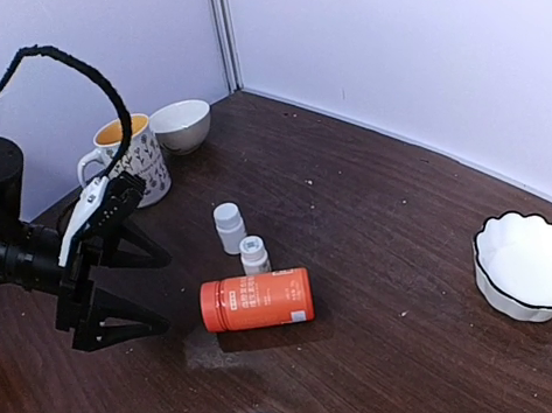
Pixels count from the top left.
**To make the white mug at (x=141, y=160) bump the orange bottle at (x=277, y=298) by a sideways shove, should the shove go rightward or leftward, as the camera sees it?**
rightward

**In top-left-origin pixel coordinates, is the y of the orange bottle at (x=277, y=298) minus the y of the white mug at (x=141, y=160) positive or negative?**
positive

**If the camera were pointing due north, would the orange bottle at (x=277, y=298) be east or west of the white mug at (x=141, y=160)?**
east

